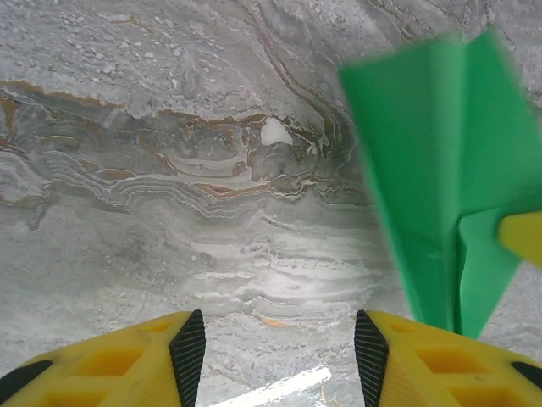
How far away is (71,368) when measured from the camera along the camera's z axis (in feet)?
0.197

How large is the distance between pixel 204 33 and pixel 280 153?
0.276 ft

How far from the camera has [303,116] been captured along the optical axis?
0.217 meters

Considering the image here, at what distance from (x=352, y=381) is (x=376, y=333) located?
15.8 cm

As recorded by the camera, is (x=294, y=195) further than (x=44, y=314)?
Yes

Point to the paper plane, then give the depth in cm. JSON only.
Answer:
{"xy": [432, 162], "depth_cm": 17.9}

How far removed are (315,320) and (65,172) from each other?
15.7 cm

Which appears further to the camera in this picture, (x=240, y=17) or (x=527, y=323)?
(x=527, y=323)

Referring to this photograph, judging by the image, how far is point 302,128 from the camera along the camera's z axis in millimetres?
216

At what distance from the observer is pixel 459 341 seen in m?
0.069

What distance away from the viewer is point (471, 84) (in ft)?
0.580

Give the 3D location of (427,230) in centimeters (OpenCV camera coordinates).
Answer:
(8.4, 1.4, 18.3)

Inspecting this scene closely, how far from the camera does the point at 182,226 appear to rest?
0.576 feet

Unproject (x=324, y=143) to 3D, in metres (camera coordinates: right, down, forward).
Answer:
(0.033, -0.040, 0.222)

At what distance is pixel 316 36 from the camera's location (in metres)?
0.231

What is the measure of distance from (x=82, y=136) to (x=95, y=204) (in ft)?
0.113

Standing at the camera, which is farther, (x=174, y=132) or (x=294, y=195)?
(x=294, y=195)

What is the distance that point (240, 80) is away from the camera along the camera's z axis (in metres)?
0.202
